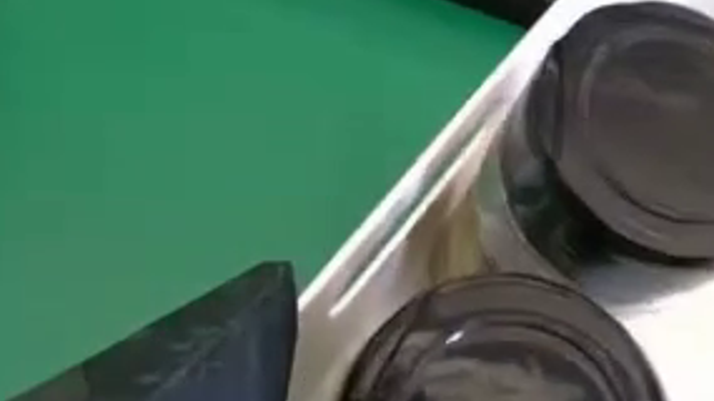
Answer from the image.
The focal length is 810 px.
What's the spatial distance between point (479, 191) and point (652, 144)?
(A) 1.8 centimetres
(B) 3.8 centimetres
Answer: B
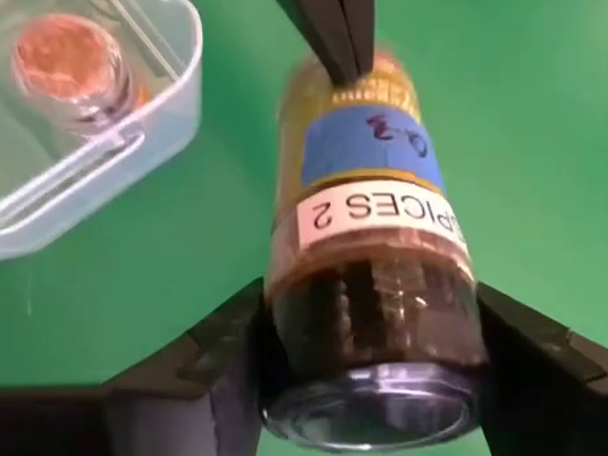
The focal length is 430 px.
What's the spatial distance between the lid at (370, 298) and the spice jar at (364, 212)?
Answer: 1.9 centimetres
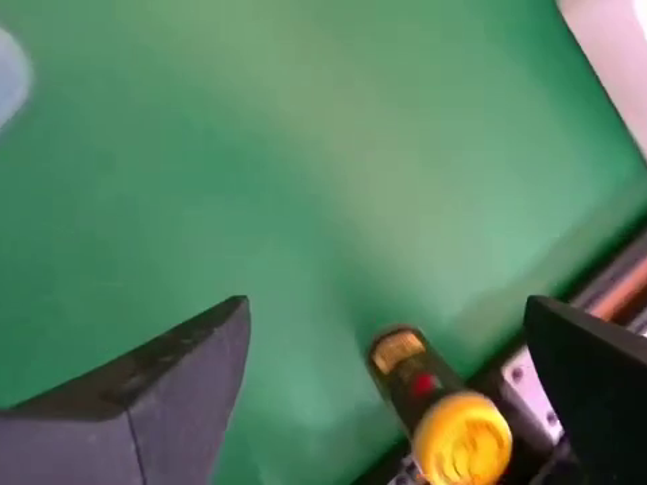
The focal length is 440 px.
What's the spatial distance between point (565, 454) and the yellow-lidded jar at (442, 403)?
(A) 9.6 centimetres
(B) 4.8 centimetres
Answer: A
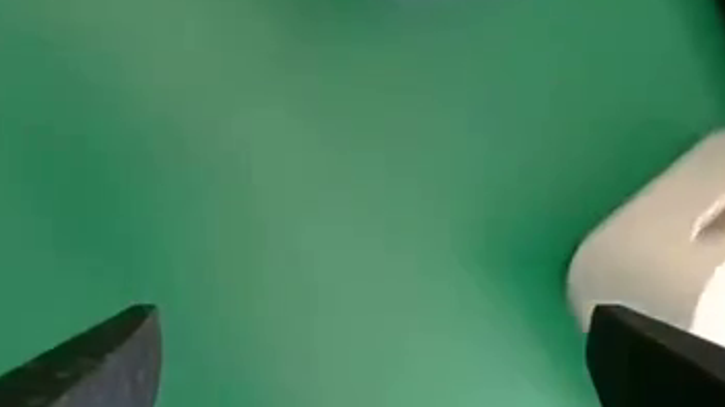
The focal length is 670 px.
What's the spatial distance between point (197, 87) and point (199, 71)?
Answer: 0.6 centimetres
